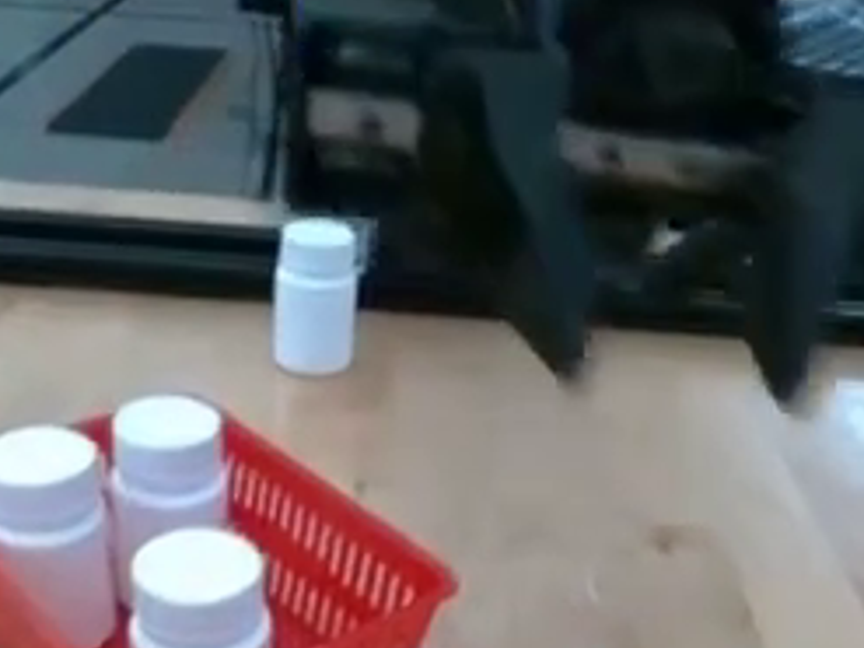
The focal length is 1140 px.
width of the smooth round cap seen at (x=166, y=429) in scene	3.5 centimetres.
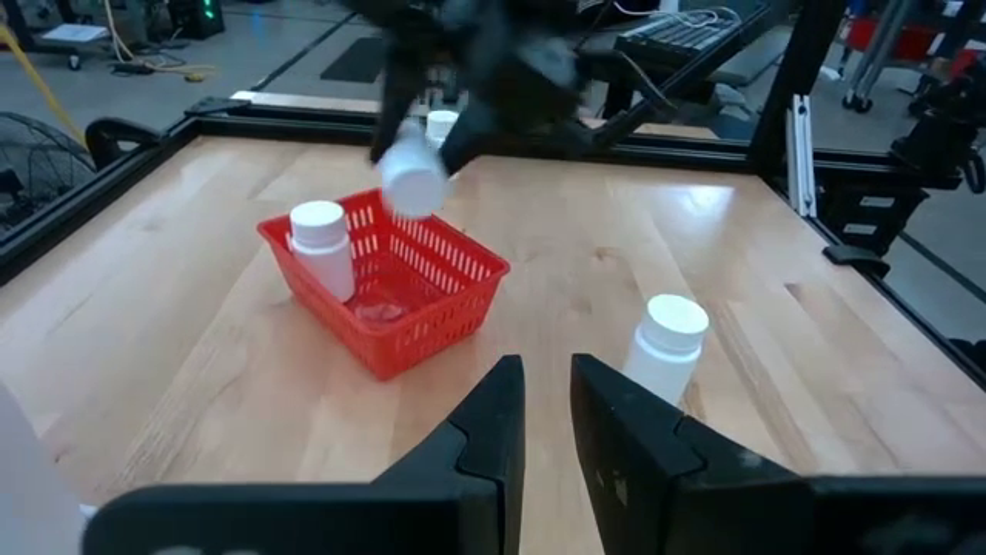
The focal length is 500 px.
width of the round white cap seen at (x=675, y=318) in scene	3.4 centimetres.
